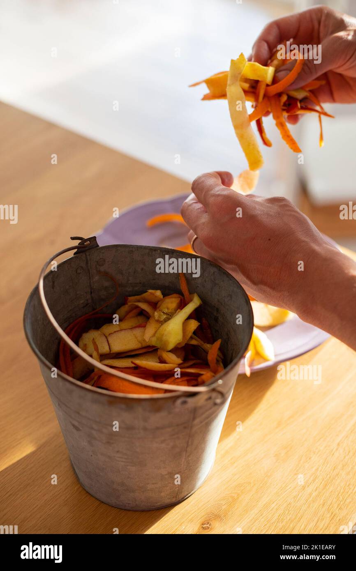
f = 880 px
Of the purple plate near (175, 237) and the bucket rim near (124, 394), the one sitting further away is the purple plate.
The object referred to as the bucket rim near (124, 394) is roughly 15.5 centimetres long.
